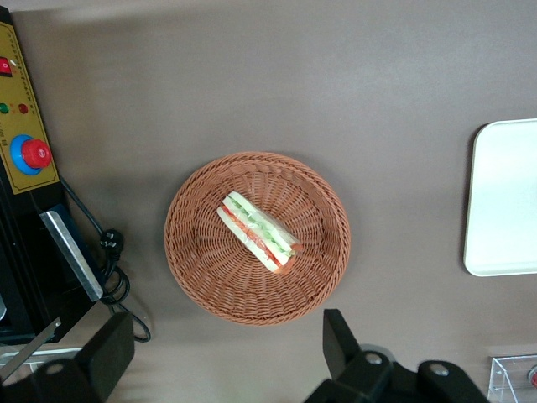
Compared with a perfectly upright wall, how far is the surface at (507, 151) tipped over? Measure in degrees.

90°

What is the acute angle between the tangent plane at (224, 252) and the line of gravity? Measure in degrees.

87°

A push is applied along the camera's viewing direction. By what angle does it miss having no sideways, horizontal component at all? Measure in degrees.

14°

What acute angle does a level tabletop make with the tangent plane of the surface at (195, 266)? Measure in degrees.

55°

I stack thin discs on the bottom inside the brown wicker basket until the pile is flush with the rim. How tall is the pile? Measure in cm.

4.4 centimetres

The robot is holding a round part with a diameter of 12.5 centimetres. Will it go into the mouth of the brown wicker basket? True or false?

True

